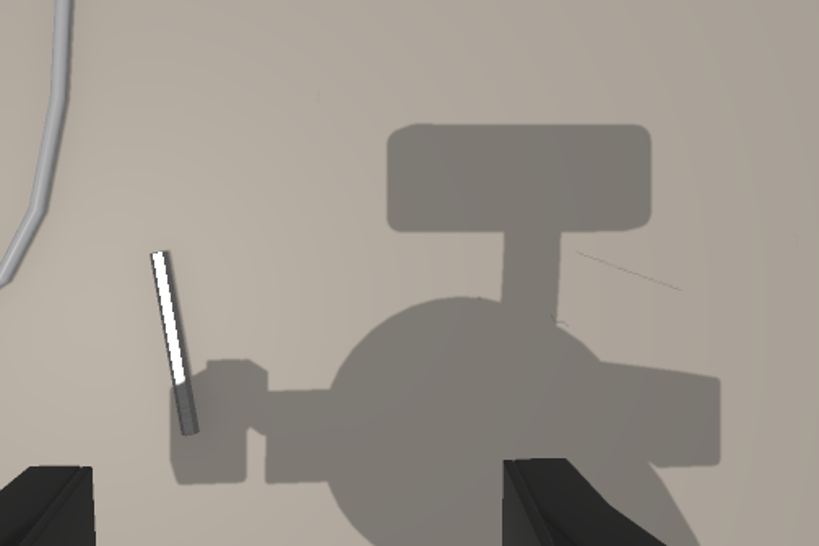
Only counting the approach direction, the driver bit is forward of the fingertip plane by 101 millimetres.
Only counting the approach direction, the surface at (x=30, y=223) is forward of the fingertip plane by 103 millimetres.
Only counting the approach direction, the surface at (x=759, y=340) is forward of the fingertip plane by 117 millimetres.
Seen from the wrist camera, the driver bit is offset from the fingertips by 40 millimetres to the left.
Relative to the gripper, the surface at (x=759, y=340) is on the right.
The off-center distance of the surface at (x=30, y=223) from the gripper centerline is 80 millimetres to the left.
